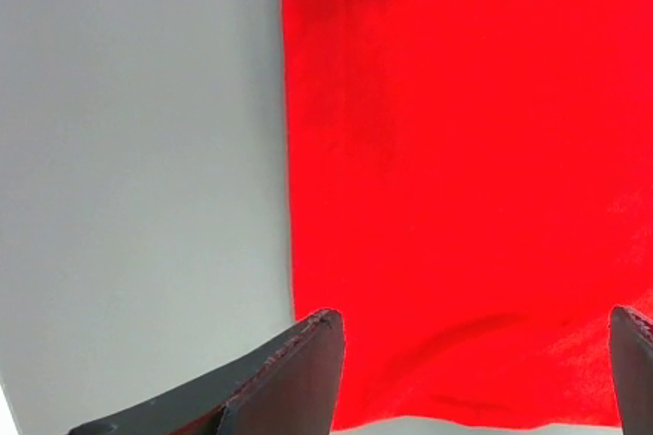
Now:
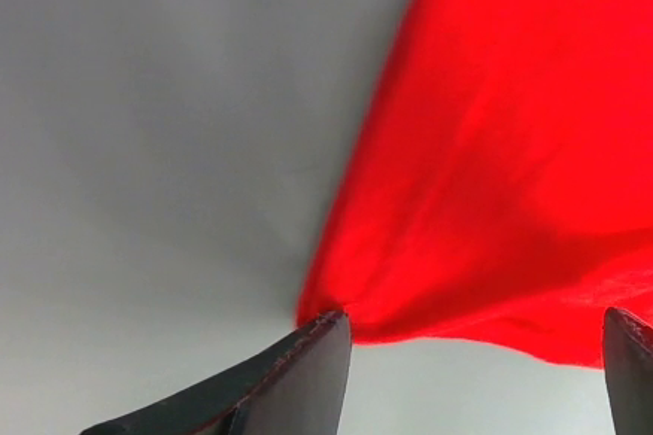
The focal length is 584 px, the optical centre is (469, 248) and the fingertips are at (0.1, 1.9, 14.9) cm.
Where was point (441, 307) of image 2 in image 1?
[368, 386]
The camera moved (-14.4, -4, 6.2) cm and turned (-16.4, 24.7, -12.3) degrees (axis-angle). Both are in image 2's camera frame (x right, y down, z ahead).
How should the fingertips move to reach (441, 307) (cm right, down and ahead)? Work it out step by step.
In image 1: (368, 386)
Lens distortion: small
With the camera's turn undone = (368, 386) rotated by (16.4, -24.7, 12.3) degrees = (59, 165)
Shift in x = 59 - 441 = -382 px
Pixels from centre = 59 - 469 = -410 px
Depth = (focal length × move right - pixels from centre × move ahead) / shift = (584 × (-14.4) - (-410) × 6.2) / (-382) = (-8409.6 - (-2542)) / (-382) = -5867.6 / (-382) = 15.4 cm
Right of the camera = (x - centre x) × depth / focal length = (441 - 469) × 15.4 / 584 = -0.7 cm
Down from the camera = (y - centre y) × depth / focal length = (307 - 248) × 15.4 / 584 = 1.6 cm
Offset = (right, down, depth) - fingertips = (-0.7, 1.6, 15.4) - (0.1, 1.9, 14.9) = (-0.8, -0.3, 0.5) cm
Would closing now pinch that exact spot? maybe
